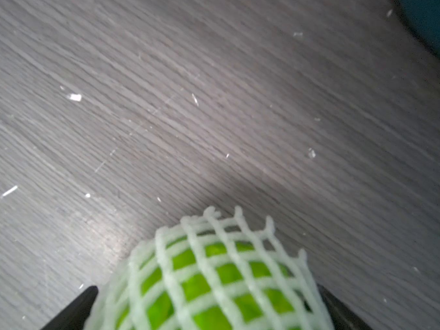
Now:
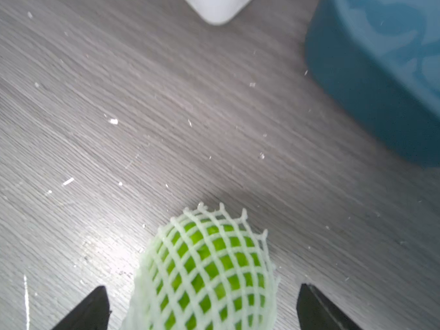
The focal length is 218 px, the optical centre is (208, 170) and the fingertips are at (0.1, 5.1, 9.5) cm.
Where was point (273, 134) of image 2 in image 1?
[331, 117]
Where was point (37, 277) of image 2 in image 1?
out of view
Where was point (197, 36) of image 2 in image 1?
out of view
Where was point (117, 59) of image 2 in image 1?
out of view
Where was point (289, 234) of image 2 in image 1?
[353, 278]
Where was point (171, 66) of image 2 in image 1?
[164, 6]
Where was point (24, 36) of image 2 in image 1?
out of view
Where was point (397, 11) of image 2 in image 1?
out of view
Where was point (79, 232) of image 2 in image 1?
[28, 268]
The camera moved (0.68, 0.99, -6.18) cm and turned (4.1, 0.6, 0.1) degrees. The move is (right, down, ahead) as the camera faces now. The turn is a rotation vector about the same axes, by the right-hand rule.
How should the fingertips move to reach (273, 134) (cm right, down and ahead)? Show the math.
Match in image 1: (331, 117)
Lens distortion: small
Without the rotation = (331, 117) rotated by (-4.1, -0.6, -0.1) degrees = (326, 133)
Disparity in x = 326 − 273 = 53 px
Pixels from centre = 326 − 208 = 118 px
Depth = (focal length × move right − pixels from centre × move ahead) / disparity = (218 × 0.68 − 118 × (-6.18)) / 53 = (148.24 − (-729.24)) / 53 = 877.48 / 53 = 16.6 cm
Right of the camera ≈ 4.9 cm
Down from the camera ≈ -2.5 cm
From the fingertips = (right, down, depth) − fingertips = (4.9, -2.5, 16.6) − (0.1, 5.1, 9.5) = (4.8, -7.6, 7.1) cm
Between the fingers? no
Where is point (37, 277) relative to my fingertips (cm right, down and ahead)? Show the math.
Match in image 1: out of view, so can't triangulate
Estimated depth ≈ 16.8 cm
Right of the camera ≈ -13.2 cm
Down from the camera ≈ 7.7 cm
From the fingertips = (right, down, depth) − fingertips = (-13.2, 7.7, 16.8) − (0.1, 5.1, 9.5) = (-13.3, 2.6, 7.3) cm
Between the fingers? no
